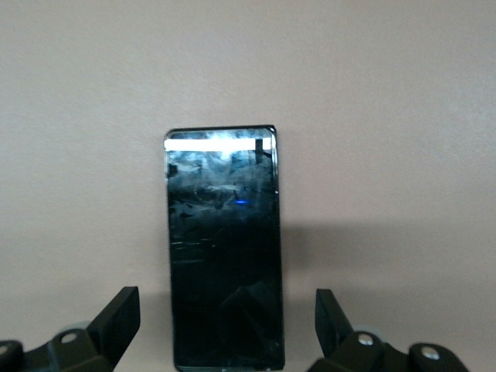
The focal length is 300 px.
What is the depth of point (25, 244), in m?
0.200
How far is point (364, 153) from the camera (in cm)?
20.3
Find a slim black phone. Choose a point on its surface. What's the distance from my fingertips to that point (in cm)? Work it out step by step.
Where the fingertips would meet: at (230, 296), depth ~ 16.4 cm
Slim black phone: at (221, 170), depth ~ 19.1 cm
Ahead = object depth - fingertip depth = 19.1 - 16.4 = 2.7 cm
Right of the fingertips ~ -0.7 cm
Down from the fingertips ~ -7.1 cm
Distance = sqrt(ahead**2 + right**2 + down**2) = sqrt(2.7**2 + (-0.7)**2 + (-7.1)**2) = 7.6 cm
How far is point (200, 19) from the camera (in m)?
0.201
